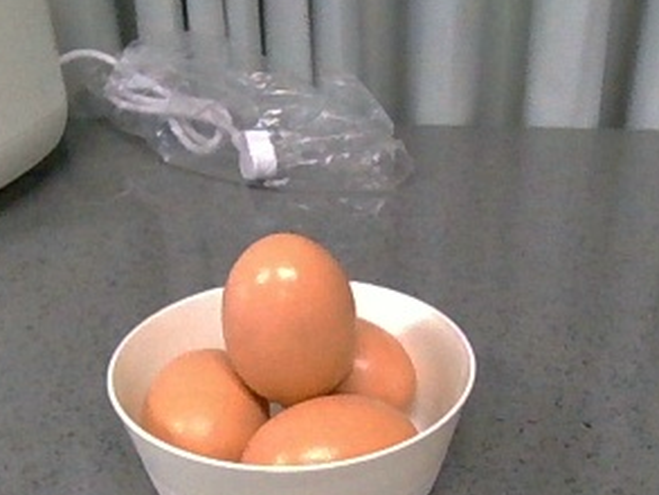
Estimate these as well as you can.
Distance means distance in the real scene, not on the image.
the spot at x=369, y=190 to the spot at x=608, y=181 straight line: 16 cm
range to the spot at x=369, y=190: 59 cm
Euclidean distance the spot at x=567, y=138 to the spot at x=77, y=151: 37 cm
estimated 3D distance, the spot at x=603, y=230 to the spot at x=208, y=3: 35 cm
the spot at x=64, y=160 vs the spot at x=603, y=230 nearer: the spot at x=603, y=230
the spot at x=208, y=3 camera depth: 69 cm
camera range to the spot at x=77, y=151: 68 cm
